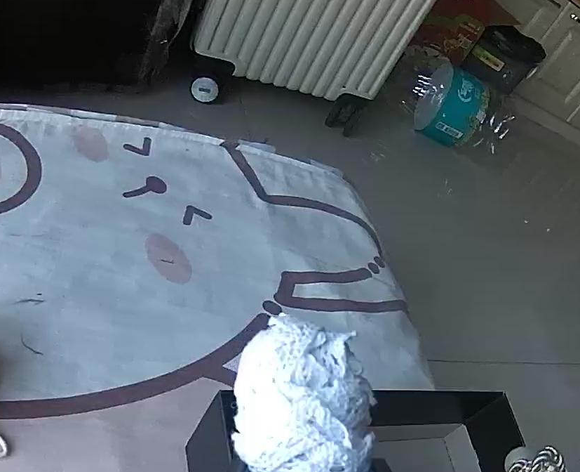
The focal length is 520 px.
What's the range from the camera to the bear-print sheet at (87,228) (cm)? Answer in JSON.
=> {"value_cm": 36.3}
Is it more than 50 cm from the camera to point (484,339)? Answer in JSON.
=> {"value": true}
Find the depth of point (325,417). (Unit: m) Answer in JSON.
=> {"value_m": 0.126}
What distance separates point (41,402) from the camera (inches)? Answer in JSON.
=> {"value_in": 10.2}
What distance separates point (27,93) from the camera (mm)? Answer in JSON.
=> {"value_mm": 706}
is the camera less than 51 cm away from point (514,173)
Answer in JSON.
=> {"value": false}
